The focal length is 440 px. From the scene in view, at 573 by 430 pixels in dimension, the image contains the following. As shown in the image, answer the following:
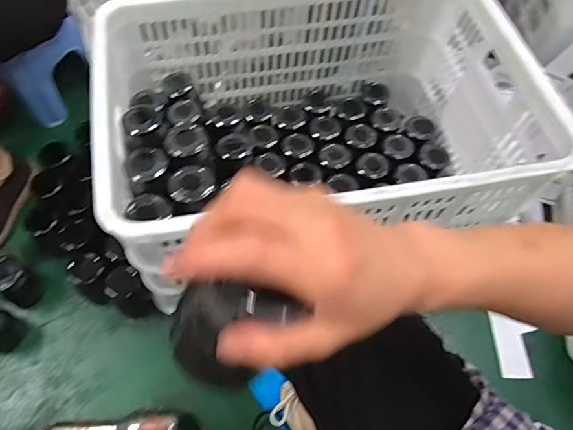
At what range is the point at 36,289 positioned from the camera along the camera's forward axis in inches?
29.65

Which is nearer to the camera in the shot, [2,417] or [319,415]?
[319,415]

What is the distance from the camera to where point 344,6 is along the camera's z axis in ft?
2.54

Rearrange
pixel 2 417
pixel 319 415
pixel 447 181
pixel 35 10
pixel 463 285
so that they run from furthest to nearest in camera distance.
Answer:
pixel 35 10
pixel 2 417
pixel 447 181
pixel 319 415
pixel 463 285

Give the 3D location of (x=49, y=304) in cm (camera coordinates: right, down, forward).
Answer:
(-43.4, 16.4, 76.0)

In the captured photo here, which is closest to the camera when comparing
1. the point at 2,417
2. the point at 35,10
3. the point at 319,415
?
the point at 319,415

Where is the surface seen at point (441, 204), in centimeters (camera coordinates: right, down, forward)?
(20.6, -1.3, 60.1)

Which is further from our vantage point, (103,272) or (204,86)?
(204,86)

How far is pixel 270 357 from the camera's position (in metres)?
0.20

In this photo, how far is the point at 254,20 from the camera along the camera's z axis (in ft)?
2.48

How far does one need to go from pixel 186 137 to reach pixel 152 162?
62mm

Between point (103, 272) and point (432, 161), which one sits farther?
point (432, 161)

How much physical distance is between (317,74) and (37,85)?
58.0 cm

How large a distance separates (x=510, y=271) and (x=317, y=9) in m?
0.63

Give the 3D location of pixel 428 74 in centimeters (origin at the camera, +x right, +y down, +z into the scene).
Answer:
(28.1, -28.0, 90.5)

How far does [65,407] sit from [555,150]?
2.673 feet

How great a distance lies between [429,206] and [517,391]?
0.39 metres

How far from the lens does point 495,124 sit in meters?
0.72

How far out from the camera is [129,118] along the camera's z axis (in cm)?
61.4

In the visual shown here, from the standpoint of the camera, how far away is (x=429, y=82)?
0.92 meters

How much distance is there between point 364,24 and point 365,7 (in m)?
0.03

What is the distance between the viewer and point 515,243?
282mm

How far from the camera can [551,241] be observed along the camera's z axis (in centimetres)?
29.5
